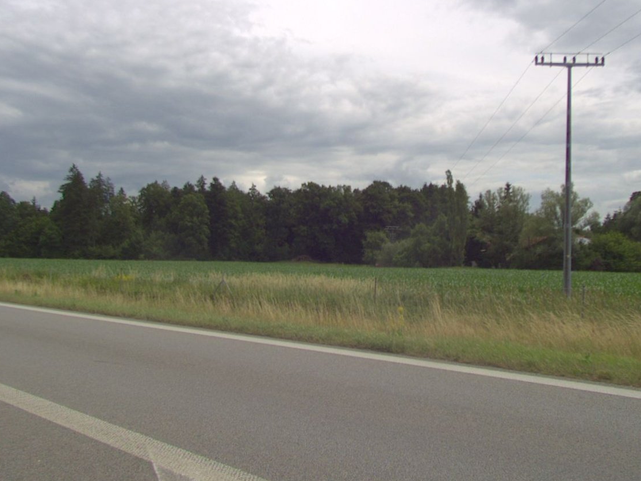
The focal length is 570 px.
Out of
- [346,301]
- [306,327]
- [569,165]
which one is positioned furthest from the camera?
[569,165]

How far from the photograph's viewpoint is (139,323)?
11899 millimetres

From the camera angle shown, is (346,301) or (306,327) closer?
(306,327)

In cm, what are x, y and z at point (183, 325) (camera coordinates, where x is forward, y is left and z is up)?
(1127, 267, -161)

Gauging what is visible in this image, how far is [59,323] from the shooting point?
11.8 m

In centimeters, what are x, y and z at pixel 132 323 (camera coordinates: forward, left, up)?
(1178, 383, -164)

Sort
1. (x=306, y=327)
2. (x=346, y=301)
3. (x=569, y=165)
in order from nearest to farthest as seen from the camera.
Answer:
(x=306, y=327) < (x=346, y=301) < (x=569, y=165)

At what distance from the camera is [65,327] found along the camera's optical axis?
11218 millimetres

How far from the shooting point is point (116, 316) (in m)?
12.9

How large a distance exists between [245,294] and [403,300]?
18.1ft

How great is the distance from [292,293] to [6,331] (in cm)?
936

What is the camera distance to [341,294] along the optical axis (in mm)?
19197

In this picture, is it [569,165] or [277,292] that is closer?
[277,292]

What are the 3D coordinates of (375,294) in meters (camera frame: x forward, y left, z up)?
(20.39, -1.97, -1.86)

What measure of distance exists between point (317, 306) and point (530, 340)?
753cm

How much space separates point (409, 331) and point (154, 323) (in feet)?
17.0

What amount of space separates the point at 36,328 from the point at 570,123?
83.1ft

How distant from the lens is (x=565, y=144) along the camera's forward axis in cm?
2769

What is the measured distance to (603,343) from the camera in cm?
884

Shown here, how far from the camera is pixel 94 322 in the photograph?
1200 centimetres

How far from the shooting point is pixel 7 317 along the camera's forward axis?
12955 millimetres

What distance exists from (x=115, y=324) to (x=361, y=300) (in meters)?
10.4
